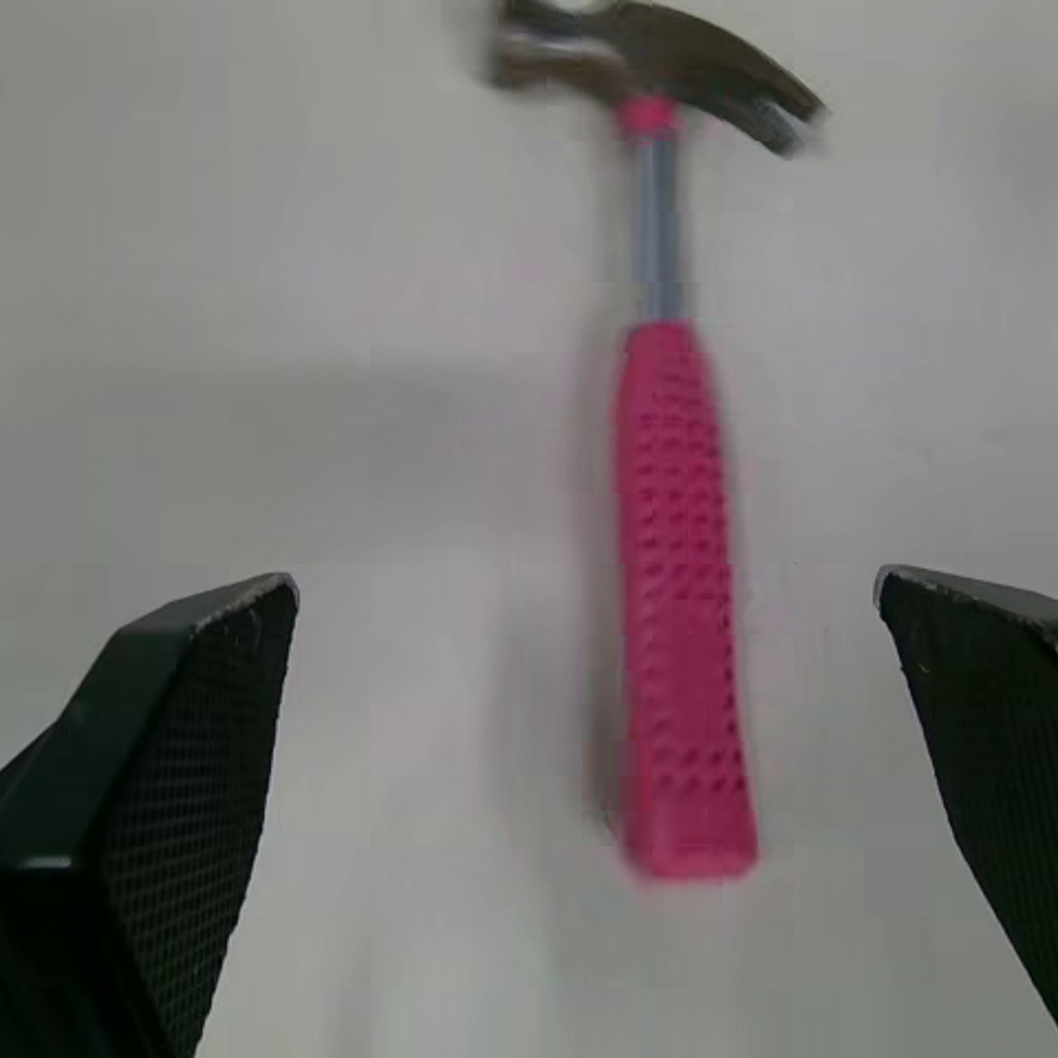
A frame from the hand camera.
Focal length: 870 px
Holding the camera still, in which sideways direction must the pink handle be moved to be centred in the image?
left
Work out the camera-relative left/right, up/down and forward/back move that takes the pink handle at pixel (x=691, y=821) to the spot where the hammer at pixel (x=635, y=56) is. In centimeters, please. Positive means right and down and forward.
-0.4, -15.4, 4.0
